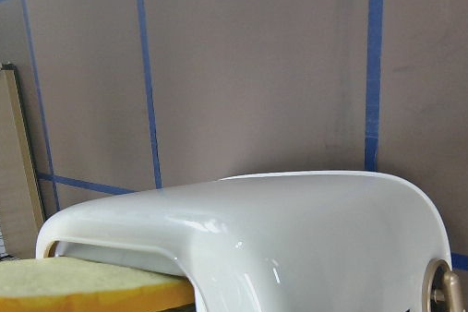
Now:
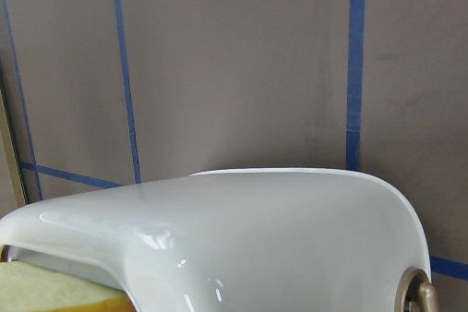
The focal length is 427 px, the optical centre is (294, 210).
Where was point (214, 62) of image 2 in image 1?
[238, 75]
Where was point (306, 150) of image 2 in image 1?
[327, 155]
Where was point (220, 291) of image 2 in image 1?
[276, 269]
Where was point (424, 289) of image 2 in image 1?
[448, 277]
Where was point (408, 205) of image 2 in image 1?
[429, 201]
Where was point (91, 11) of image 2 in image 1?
[116, 28]
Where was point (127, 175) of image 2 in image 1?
[149, 183]
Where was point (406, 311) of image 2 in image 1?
[432, 299]
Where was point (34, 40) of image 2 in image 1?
[57, 55]
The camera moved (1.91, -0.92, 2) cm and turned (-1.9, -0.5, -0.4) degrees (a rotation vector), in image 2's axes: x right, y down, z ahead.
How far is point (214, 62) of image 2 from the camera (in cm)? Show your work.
Match in image 1: (238, 75)
Lens distortion: small
Corrected for the turn = (238, 75) rotated by (1.9, 0.5, 0.4) degrees = (242, 59)
Shift in x = 242 - 214 = 28 px
Pixels from centre = 242 - 294 = -52 px
Depth = (focal length · move right - pixels from centre · move ahead) / shift = (427 · 1.91 - (-52) · 2) / 28 = (815.57 - (-104)) / 28 = 919.57 / 28 = 32.8 cm
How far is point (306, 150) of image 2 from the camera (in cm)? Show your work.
Match in image 1: (327, 155)
Lens distortion: small
Corrected for the turn = (327, 155) rotated by (1.9, 0.5, 0.4) degrees = (331, 141)
Shift in x = 331 - 306 = 25 px
Pixels from centre = 331 - 294 = 37 px
Depth = (focal length · move right - pixels from centre · move ahead) / shift = (427 · 1.91 - 37 · 2) / 25 = (815.57 - 74) / 25 = 741.57 / 25 = 29.7 cm
